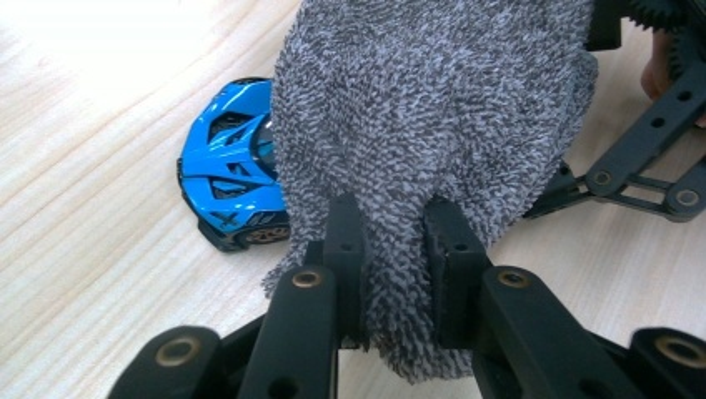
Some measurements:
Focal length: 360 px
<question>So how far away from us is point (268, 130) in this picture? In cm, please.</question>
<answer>Around 14.4 cm.</answer>
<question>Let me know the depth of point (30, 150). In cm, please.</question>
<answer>Around 15.7 cm.</answer>
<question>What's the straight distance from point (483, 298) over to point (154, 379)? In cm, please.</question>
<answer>Around 5.7 cm.</answer>
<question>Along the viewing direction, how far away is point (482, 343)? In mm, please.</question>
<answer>Around 73 mm.</answer>
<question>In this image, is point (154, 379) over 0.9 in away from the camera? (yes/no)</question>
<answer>Yes.</answer>
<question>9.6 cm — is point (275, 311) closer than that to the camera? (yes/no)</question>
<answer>Yes.</answer>
